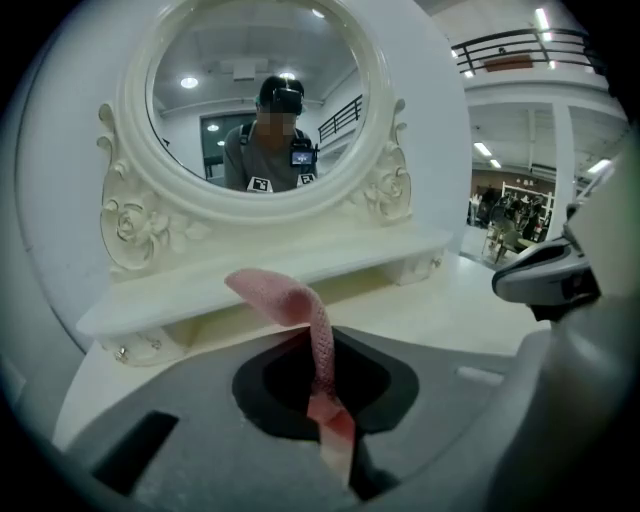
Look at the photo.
> In terms of distance to the camera, which is greater: the spot at pixel (297, 251) or the pink cloth seen at (290, 295)?
spot at pixel (297, 251)
> Give me the range from the camera to the spot at pixel (398, 274). (Unit: mm)
276
> The spot at pixel (329, 358) is how far from the camera in mm?
83
